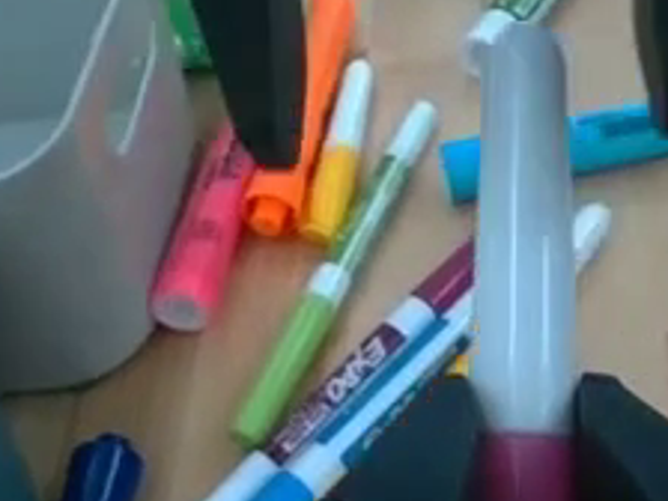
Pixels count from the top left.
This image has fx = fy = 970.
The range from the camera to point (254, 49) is 0.10 metres.
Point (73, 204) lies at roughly 0.24 metres from the camera.
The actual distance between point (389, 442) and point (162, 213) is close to 0.22 metres.
